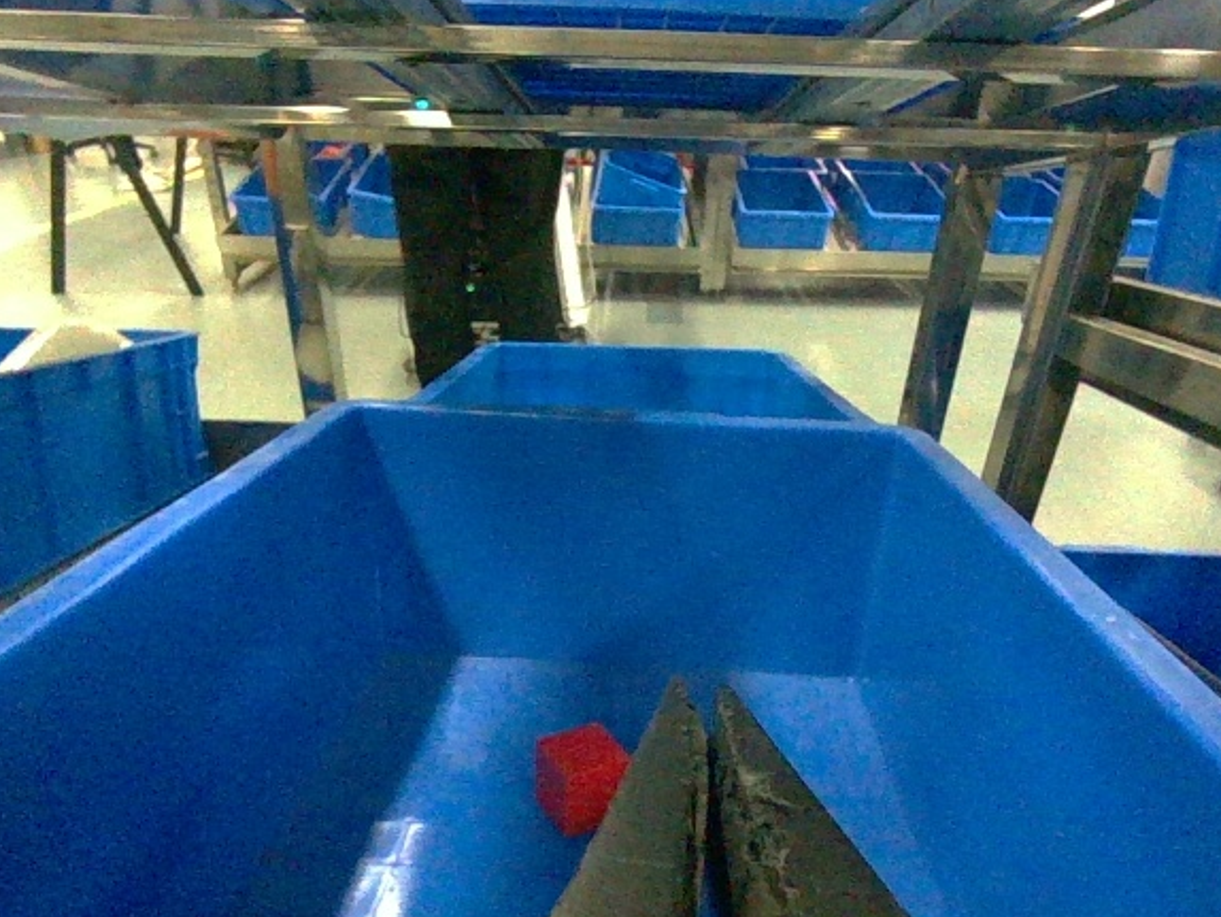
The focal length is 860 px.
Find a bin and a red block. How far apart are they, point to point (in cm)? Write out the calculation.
Bin: at (507, 375), depth ~ 92.2 cm
Red block: at (583, 762), depth ~ 41.4 cm
Offset across the image ~ 29.1 cm
Depth offset = 92.2 - 41.4 = 50.8 cm
Straight-line distance = sqrt(offset across the image**2 + depth offset**2) = sqrt(29.1**2 + 50.8**2) = 58.5 cm
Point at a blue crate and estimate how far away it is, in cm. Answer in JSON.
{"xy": [43, 456], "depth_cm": 68.9}
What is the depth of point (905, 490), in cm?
48.5
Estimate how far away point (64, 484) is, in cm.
71.7
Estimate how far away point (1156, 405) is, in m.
0.739
